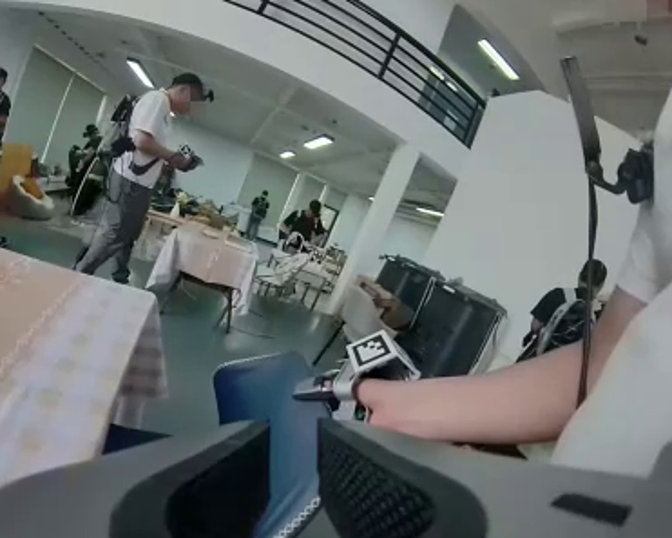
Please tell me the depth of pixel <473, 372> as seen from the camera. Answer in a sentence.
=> Looking through the camera, pixel <473, 372> is about 91.1 inches away.
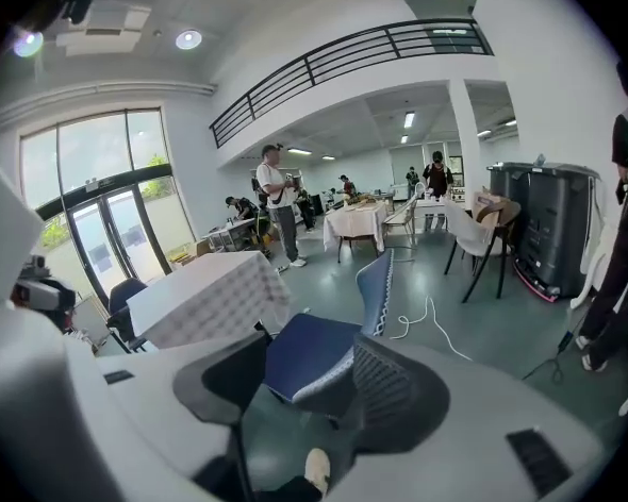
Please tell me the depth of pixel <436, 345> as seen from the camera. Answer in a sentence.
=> Looking through the camera, pixel <436, 345> is about 30.9 inches away.
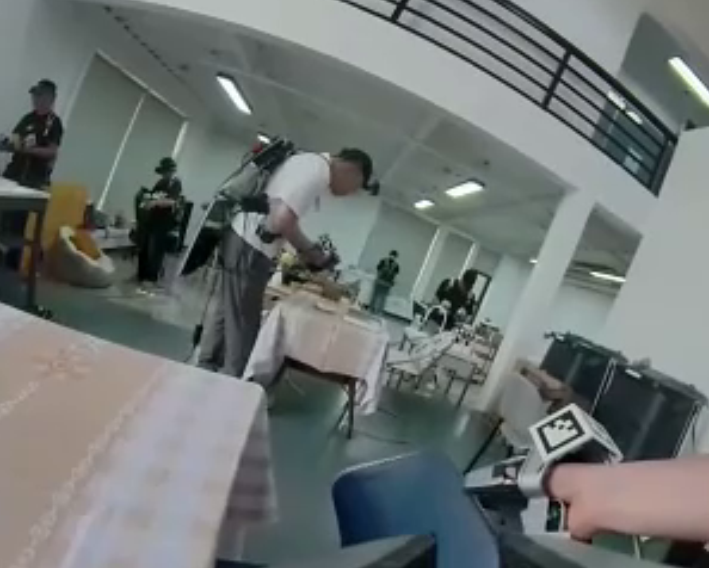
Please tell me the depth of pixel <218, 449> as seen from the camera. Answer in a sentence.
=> Looking through the camera, pixel <218, 449> is about 19.5 inches away.
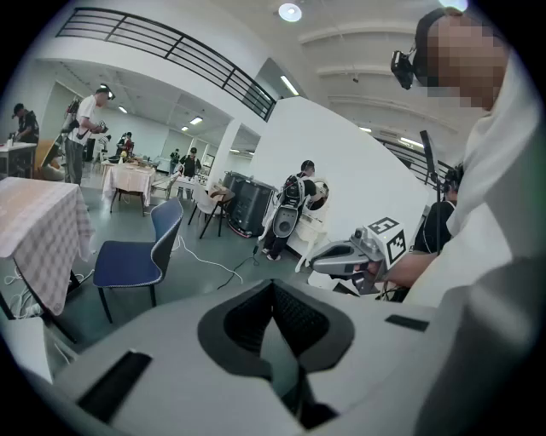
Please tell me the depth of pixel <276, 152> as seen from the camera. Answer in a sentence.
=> Looking through the camera, pixel <276, 152> is about 116.7 inches away.
